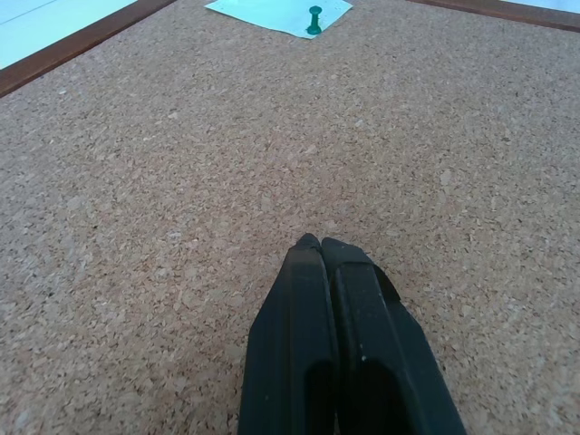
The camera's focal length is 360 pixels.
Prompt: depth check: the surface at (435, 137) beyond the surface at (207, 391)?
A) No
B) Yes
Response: B) Yes

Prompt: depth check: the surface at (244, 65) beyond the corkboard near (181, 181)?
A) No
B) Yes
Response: B) Yes

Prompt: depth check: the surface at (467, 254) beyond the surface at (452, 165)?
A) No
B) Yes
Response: A) No

